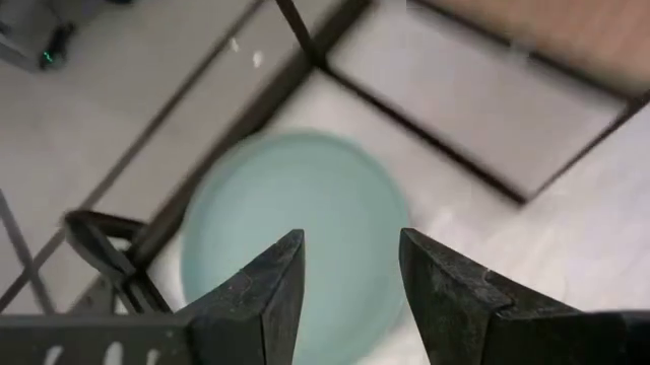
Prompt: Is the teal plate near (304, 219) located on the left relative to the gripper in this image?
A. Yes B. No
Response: A

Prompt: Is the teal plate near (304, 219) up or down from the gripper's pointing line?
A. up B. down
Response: B

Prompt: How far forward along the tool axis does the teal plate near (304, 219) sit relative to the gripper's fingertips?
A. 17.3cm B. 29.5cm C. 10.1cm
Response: A

